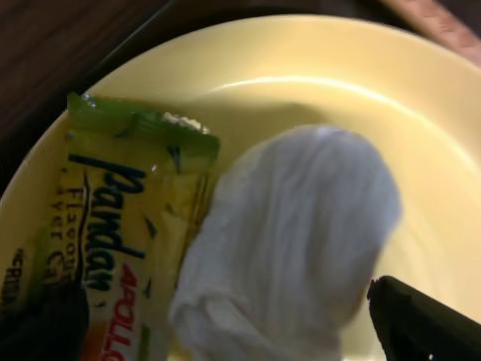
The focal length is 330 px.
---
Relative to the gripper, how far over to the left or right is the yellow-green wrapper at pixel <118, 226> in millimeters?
29 to the left
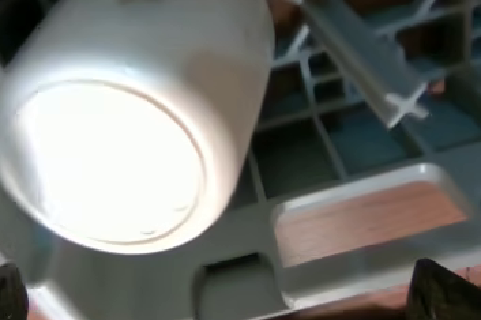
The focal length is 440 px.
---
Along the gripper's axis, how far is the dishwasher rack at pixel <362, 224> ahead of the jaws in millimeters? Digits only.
143
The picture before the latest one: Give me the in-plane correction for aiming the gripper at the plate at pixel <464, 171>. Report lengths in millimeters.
75 to the right; 31 up
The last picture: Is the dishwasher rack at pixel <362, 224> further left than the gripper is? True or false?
False.
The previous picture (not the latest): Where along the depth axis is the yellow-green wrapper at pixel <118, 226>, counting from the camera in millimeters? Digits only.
89
